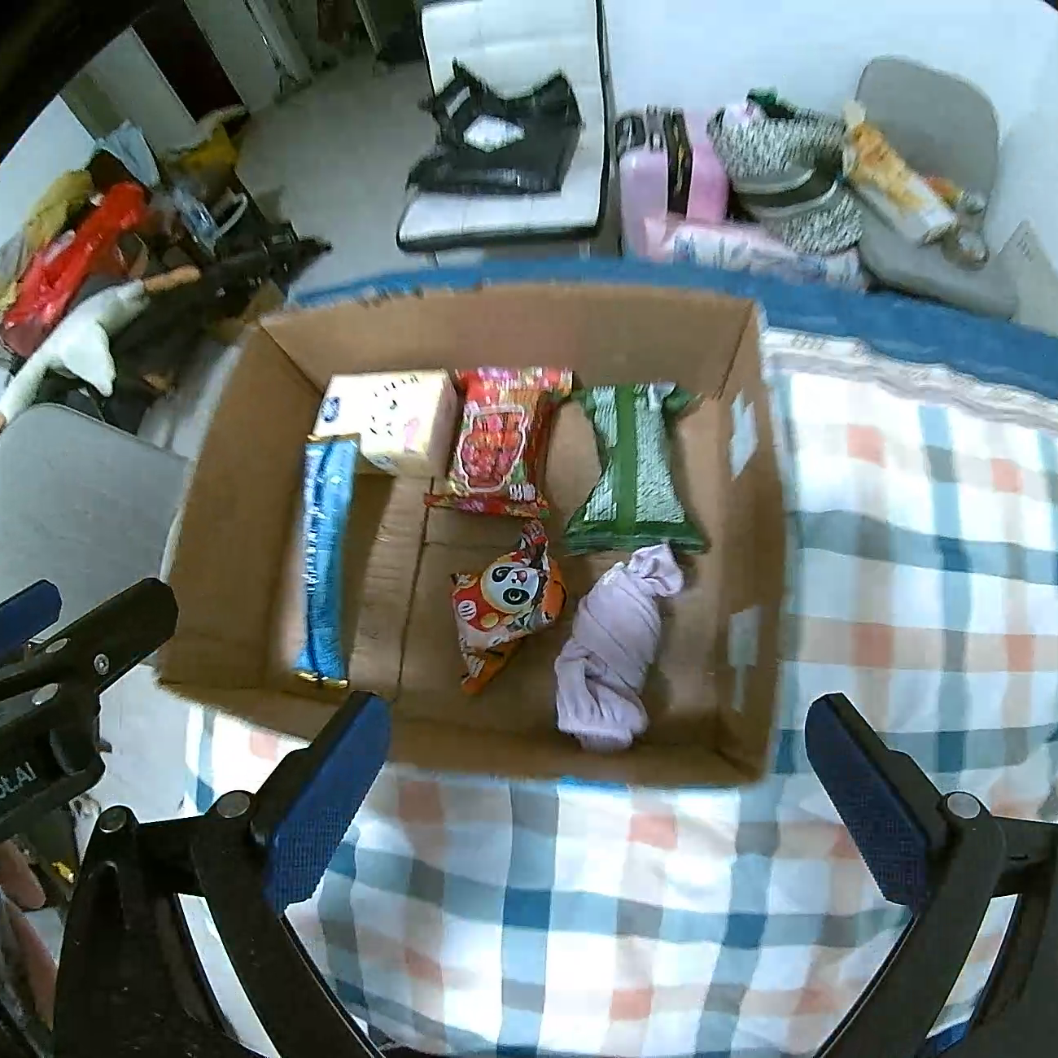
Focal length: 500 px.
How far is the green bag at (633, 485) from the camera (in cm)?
30.3
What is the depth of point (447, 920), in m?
0.254
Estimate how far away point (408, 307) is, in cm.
26.6
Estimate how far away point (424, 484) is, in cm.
33.8
